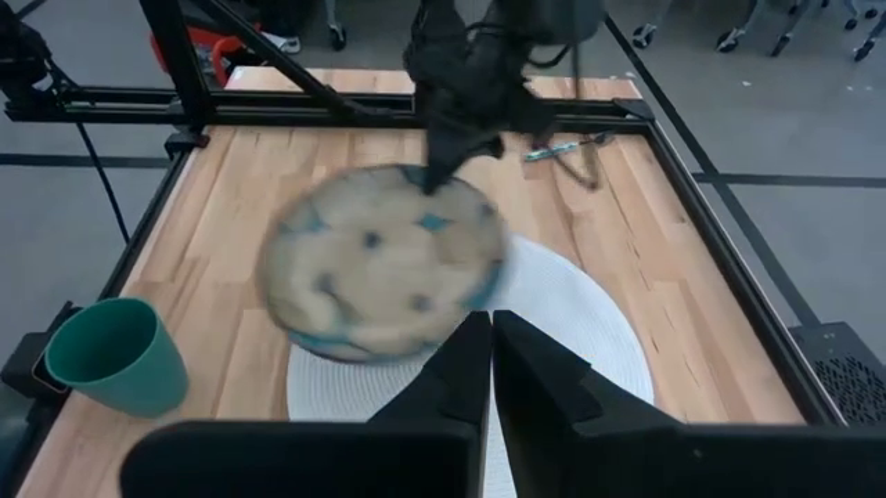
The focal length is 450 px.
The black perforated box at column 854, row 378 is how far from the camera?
Approx. 73.4cm.

